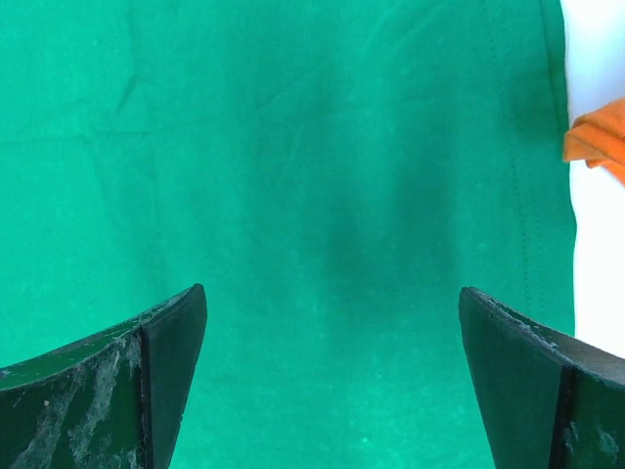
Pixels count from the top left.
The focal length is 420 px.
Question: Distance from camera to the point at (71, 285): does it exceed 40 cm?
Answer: No.

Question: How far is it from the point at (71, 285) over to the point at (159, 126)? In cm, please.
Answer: Roughly 9.0 cm.

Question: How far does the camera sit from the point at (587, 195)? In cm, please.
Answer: Around 17.0 cm.

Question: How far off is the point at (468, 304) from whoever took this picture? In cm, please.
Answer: Approximately 13.6 cm.

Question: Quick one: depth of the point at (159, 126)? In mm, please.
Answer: 196 mm.

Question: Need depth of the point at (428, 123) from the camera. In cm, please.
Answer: 17.7 cm from the camera.

